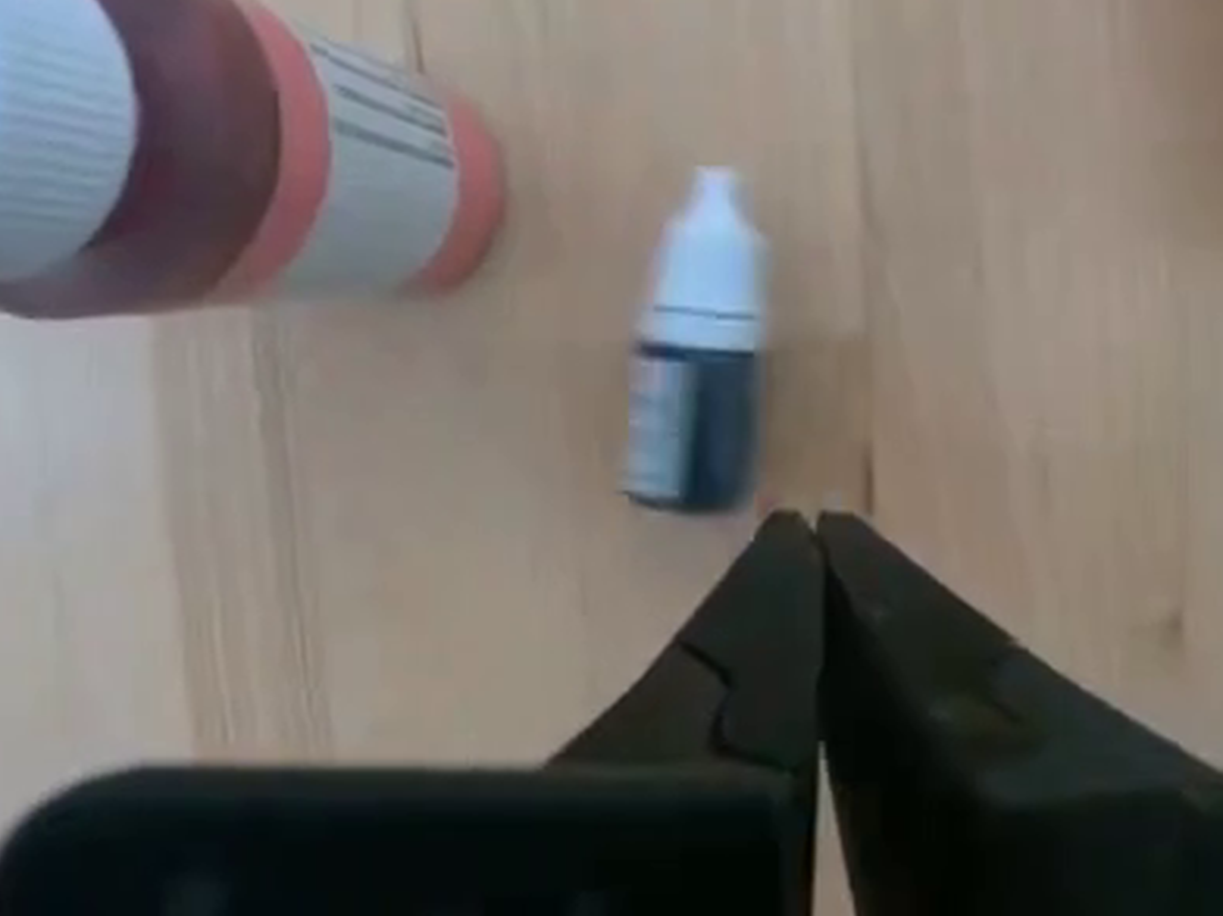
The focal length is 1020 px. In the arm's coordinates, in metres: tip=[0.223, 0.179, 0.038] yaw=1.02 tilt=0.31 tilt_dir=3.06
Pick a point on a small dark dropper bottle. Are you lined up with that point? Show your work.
Small dark dropper bottle: at (692, 398)
Going straight down, the gripper lands at: (840, 491)
Gap right in the picture ~ -0.020 m
Gap up in the picture ~ 0.016 m
Picture right, in the arm's axes = (cos(yaw), sin(yaw)) = (cos(1.02), sin(1.02)) = (0.523, 0.852)
Picture up, in the arm's axes = (-sin(yaw), cos(yaw)) = (-0.852, 0.523)
Move = gap right * picture right + gap up * picture up = -0.020 * (0.523, 0.852) + 0.016 * (-0.852, 0.523) = (-0.024, -0.009) m
Goal = tip + move = (0.223, 0.179) + (-0.024, -0.009) = (0.199, 0.170) m
Length of the move = sqrt((-0.024)**2 + (-0.009)**2) = 0.026 m
Lined up (within 0.02 m)? 0.026 >= 0.02, so no
